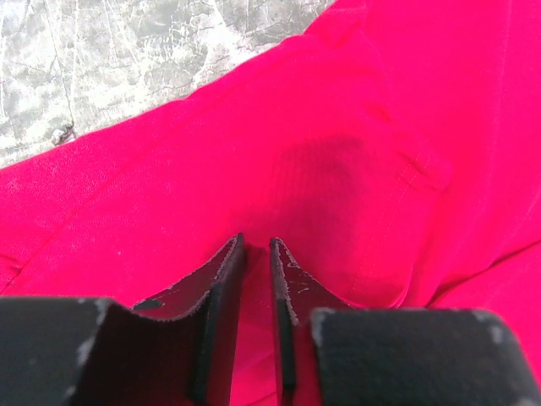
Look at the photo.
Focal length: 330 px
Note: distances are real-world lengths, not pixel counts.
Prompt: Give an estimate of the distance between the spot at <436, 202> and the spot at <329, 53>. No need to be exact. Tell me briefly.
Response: Close to 4 inches.

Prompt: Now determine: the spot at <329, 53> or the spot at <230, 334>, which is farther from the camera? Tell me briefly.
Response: Looks like the spot at <329, 53>.

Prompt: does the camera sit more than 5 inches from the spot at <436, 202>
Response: yes

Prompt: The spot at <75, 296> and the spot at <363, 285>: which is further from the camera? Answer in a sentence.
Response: The spot at <363, 285> lies farther out.

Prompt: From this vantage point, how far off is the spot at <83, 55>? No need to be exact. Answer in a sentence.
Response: The camera is 6 inches from the spot at <83, 55>.

